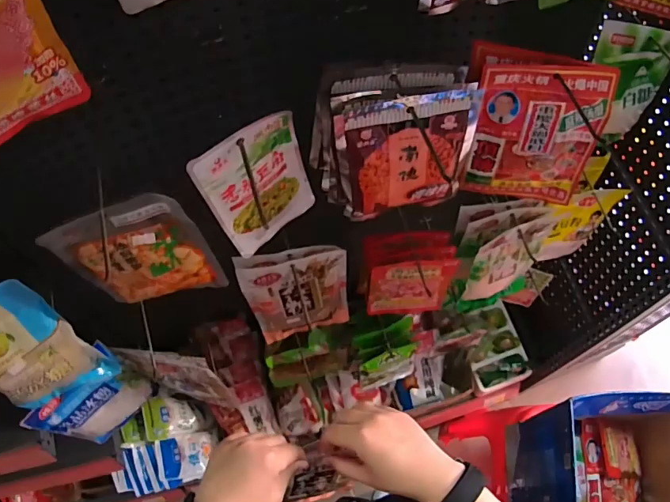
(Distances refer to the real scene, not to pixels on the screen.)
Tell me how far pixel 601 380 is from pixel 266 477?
126.2 cm

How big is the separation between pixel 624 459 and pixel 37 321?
934 mm

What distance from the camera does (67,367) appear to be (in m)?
0.435

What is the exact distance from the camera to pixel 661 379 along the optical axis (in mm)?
1292

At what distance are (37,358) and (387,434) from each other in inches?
13.40

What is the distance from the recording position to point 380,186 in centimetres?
49.4

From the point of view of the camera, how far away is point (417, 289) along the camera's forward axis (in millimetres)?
685

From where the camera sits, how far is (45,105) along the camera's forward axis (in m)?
0.310

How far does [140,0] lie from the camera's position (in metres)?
0.355

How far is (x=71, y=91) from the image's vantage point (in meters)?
0.316

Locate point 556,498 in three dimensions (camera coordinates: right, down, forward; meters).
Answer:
(0.316, 0.329, 0.563)

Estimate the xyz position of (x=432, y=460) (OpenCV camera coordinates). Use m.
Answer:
(0.083, 0.171, 0.372)

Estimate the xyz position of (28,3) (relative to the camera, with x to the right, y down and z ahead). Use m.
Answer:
(-0.188, -0.170, 0.238)

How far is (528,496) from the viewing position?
661mm

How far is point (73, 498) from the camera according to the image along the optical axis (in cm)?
97.5

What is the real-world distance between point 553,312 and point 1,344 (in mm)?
1555
